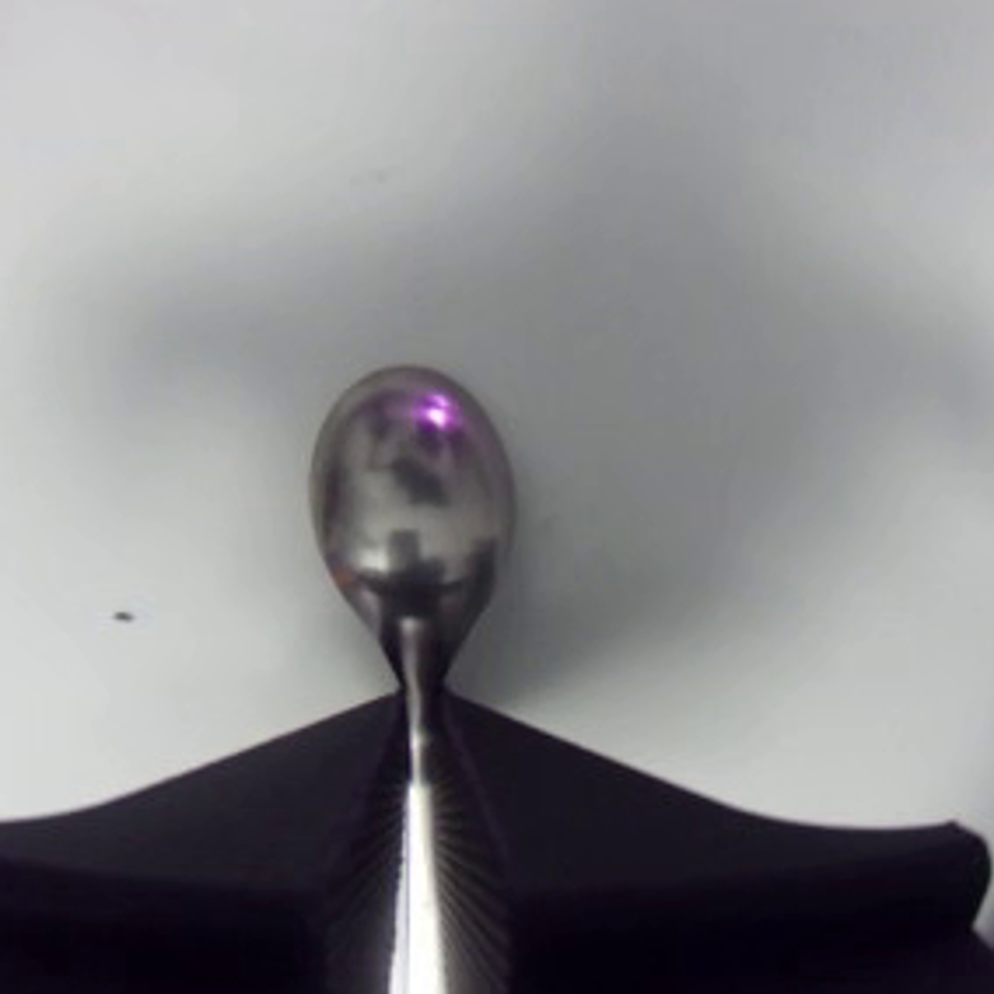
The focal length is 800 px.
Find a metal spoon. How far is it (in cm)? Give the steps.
Position in the image: (411, 488)
Endpoints: (342, 588), (512, 506)
Size in the image = sqrt((512 - 342)**2 + (588 - 506)**2) = 189 px
Actual size ~ 2.6 cm
Depth = focal length * actual size / size in the image = 800 * 2.6 / 189 = 11.0 cm
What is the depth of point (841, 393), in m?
0.120
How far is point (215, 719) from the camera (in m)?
0.120
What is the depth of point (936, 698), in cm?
11.7
